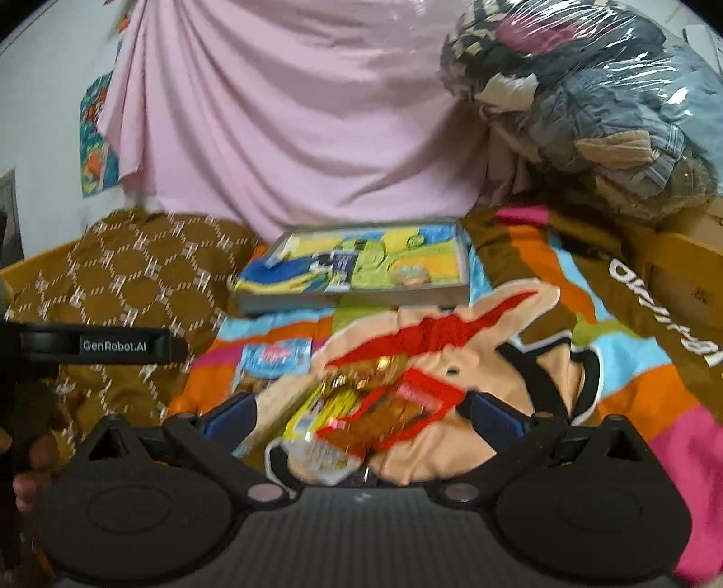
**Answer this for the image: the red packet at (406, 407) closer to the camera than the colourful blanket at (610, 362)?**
No.

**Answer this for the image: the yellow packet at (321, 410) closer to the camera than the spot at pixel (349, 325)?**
Yes.

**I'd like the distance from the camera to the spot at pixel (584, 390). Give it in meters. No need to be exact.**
0.22 meters.

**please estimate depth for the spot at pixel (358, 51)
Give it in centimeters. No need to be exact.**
58 centimeters.

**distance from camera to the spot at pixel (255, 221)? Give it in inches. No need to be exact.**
26 inches.

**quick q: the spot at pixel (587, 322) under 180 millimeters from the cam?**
No.

